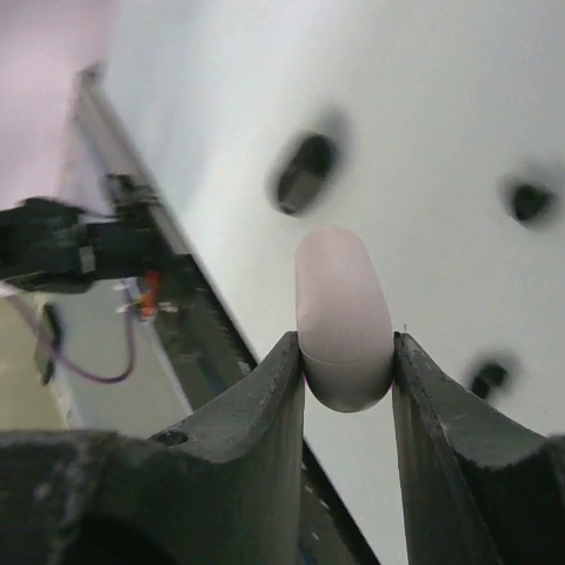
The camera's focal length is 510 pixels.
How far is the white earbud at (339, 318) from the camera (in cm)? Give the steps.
Real size ~ 2.3 cm
Edges: (296, 325), (388, 312)
Apparent size = sqrt((388 - 296)**2 + (325 - 312)**2) = 93 px
Depth = focal length * real size / apparent size = 510 * 2.3 / 93 = 12.6 cm
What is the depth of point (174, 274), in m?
0.536
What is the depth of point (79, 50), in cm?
67.4
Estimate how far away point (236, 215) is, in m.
0.456
